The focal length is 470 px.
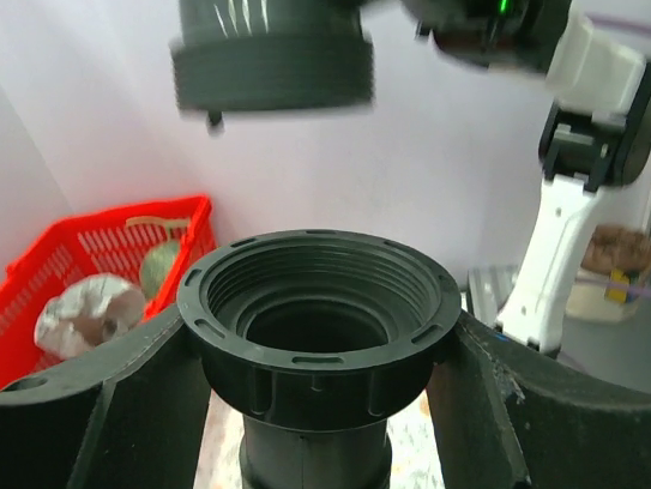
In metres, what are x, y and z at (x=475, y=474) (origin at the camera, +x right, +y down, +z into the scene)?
(0.030, 0.046, 0.093)

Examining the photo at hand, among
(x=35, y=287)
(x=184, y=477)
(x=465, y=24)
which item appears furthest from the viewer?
(x=35, y=287)

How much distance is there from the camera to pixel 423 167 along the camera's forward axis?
76.6 centimetres

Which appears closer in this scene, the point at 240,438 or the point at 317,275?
the point at 317,275

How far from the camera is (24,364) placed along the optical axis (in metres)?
0.738

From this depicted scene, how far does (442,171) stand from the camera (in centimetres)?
76.7

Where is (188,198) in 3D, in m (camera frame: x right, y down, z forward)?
(-0.243, -0.082, 0.834)

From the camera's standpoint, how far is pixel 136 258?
90.7 centimetres

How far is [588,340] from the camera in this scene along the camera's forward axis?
70.5cm

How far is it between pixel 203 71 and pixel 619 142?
45.9 cm

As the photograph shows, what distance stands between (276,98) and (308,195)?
709mm

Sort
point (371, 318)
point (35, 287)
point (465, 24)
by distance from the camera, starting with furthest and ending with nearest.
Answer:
point (35, 287), point (465, 24), point (371, 318)

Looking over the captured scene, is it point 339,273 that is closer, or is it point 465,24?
point 339,273

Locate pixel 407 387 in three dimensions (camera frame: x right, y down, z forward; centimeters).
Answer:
(1.7, 3.0, 10.0)

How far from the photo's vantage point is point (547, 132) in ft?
1.653

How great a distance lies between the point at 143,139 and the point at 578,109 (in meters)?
0.659

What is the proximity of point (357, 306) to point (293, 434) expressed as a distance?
0.046 meters

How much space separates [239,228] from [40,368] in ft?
1.330

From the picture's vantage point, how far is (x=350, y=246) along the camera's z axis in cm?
14.1

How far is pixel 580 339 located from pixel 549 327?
0.232 meters

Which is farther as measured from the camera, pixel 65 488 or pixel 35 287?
pixel 35 287

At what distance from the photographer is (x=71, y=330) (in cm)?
73.4

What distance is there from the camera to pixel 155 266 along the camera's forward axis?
2.552 ft
